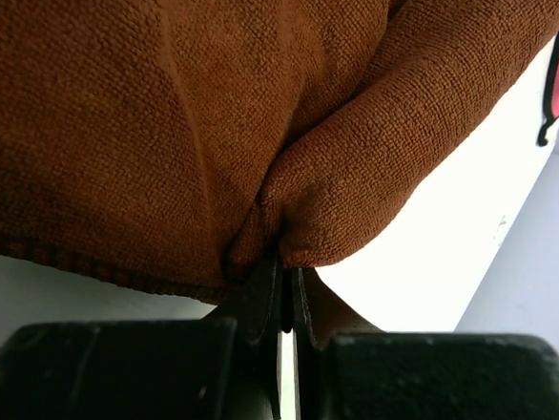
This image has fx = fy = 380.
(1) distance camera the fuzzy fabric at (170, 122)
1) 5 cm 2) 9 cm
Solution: 2) 9 cm
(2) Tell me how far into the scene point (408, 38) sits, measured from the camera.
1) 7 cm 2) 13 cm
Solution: 2) 13 cm
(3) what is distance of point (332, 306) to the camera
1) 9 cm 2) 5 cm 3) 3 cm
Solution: 1) 9 cm
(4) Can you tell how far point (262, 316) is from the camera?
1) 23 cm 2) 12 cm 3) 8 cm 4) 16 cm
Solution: 3) 8 cm
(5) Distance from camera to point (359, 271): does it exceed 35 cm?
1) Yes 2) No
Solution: 2) No
